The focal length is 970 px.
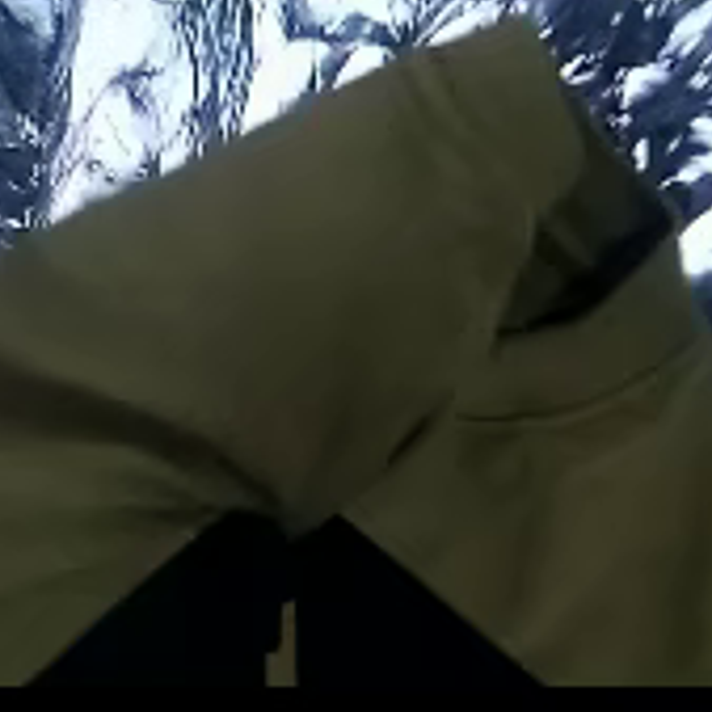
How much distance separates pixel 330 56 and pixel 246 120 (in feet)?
0.10

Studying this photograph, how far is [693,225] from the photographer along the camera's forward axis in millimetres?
265

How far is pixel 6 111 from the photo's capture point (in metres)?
0.30

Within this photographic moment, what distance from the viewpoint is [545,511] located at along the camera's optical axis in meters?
0.26

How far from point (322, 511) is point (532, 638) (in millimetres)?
98

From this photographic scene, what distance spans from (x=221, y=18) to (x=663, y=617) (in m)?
0.21

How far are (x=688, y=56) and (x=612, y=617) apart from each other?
0.478 ft

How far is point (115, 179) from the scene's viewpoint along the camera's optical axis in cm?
29.4

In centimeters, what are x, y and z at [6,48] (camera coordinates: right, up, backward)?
(-10.8, 9.6, -29.4)

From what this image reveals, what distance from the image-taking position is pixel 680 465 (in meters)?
0.26

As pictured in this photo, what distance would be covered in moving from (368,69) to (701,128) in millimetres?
89

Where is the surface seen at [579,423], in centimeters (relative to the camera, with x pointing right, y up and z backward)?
(5.9, -1.8, -26.3)

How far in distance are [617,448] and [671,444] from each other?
0.01 metres

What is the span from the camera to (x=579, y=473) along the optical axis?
262 mm

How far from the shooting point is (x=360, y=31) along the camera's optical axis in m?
0.28

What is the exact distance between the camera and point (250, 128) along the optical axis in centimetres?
28.3

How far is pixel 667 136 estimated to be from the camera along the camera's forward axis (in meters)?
0.26

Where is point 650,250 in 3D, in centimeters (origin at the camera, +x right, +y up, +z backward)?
(7.7, 2.8, -26.4)
